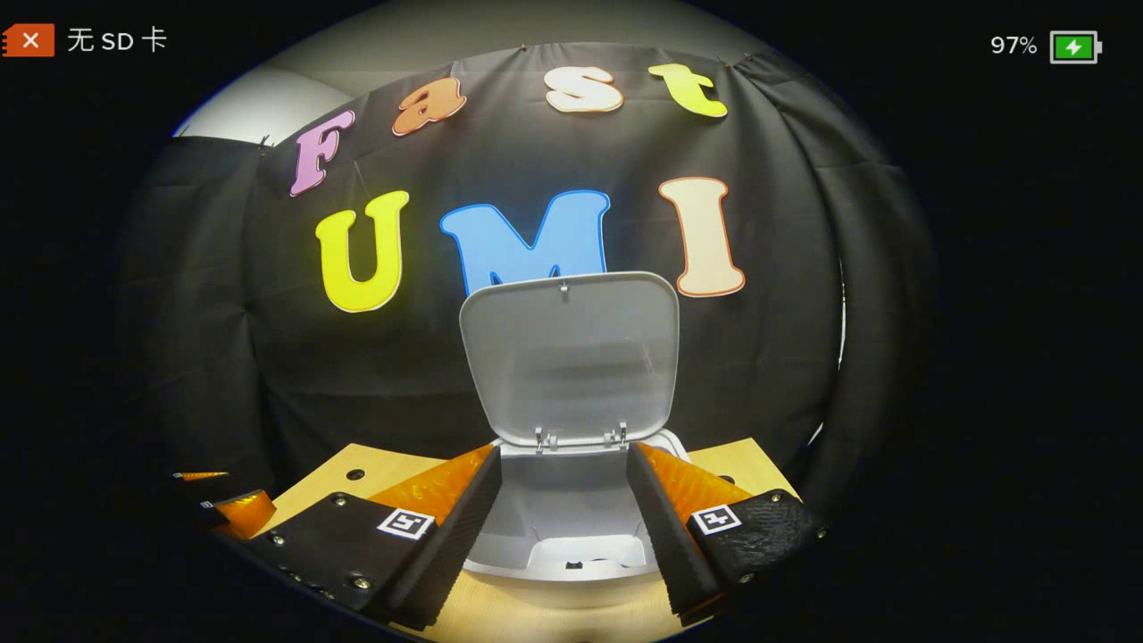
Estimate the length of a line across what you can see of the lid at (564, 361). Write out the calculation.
True span ≈ 19.4 cm
Edge pixels: (470, 369), (677, 352)
Apparent span = √((677 - 470)² + (369 - 352)²) = 208 px
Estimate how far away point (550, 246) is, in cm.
51.0
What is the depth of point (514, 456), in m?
0.26
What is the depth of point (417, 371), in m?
0.56
